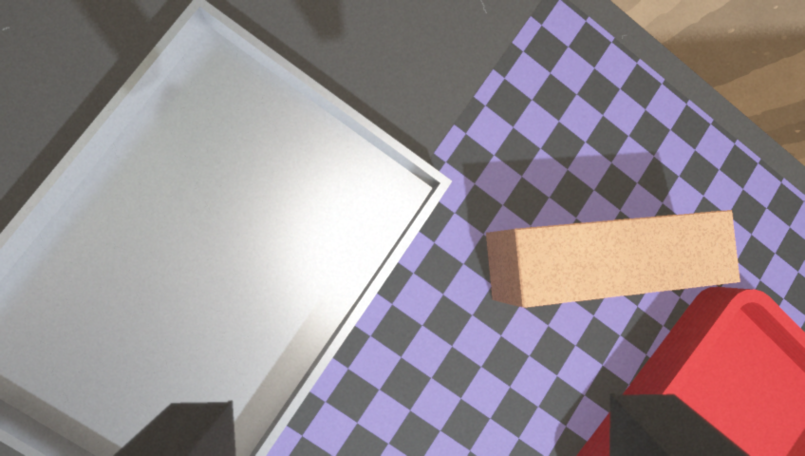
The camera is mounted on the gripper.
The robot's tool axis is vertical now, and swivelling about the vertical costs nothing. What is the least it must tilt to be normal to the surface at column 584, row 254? 0 degrees
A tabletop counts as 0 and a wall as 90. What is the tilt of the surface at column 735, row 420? 0 degrees
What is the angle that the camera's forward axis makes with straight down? 11 degrees
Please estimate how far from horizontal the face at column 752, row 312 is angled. 89 degrees
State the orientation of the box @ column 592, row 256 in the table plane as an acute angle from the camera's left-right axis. 5 degrees
